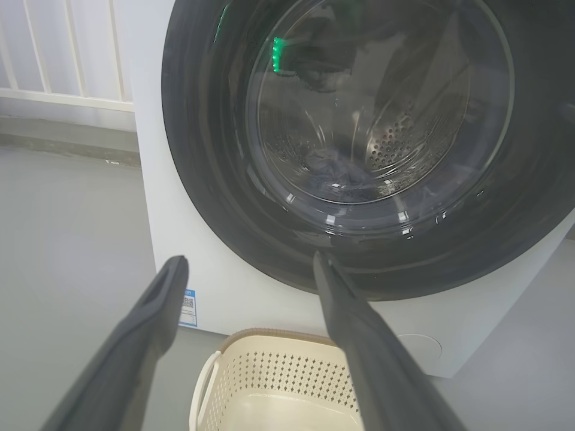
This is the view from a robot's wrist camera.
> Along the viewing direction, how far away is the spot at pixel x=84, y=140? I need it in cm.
120.9 cm
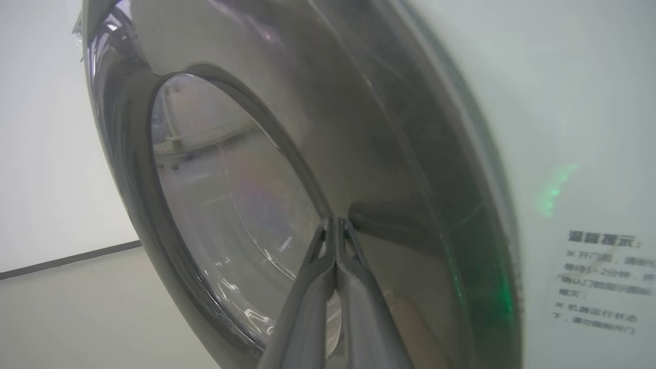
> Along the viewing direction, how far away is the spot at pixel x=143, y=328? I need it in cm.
76.7 cm
